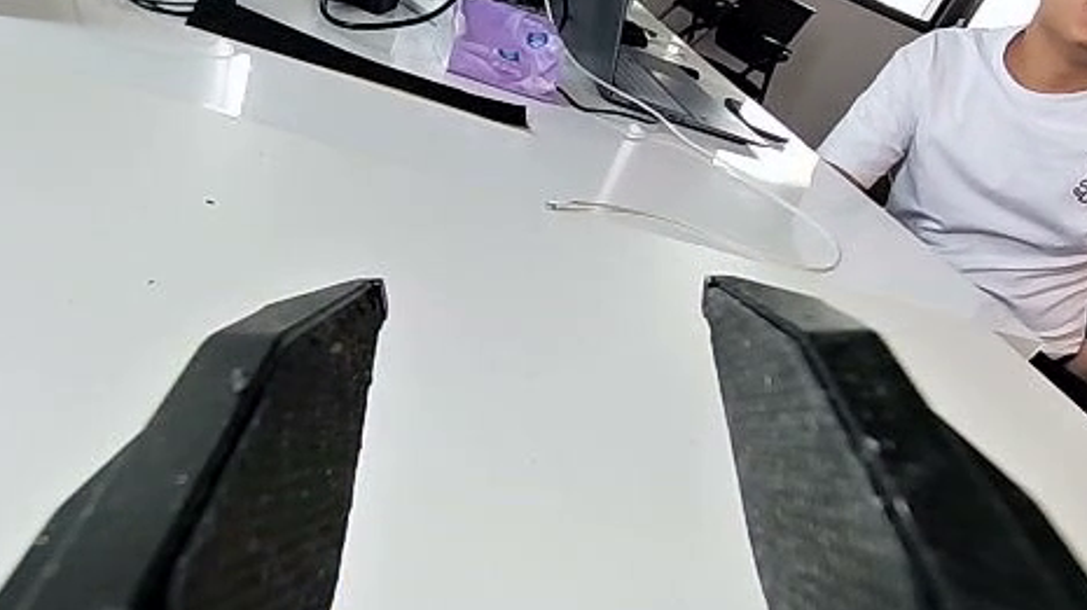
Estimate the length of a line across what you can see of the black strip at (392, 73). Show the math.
Physical size: about 28.5 cm
Edges: (195, 8), (525, 118)
Size in the image = sqrt((525 - 195)^2 + (118 - 8)^2) = 348 px
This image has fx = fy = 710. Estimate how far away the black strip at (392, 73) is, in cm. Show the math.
Distance = focal length * physical size / size in the image = 710 * 28.5 / 348 = 58.1 cm
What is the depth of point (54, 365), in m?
0.242
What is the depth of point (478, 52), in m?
0.705
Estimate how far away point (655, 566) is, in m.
0.269
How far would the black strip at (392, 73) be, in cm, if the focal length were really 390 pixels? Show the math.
Distance = focal length * physical size / size in the image = 390 * 28.5 / 348 = 31.9 cm
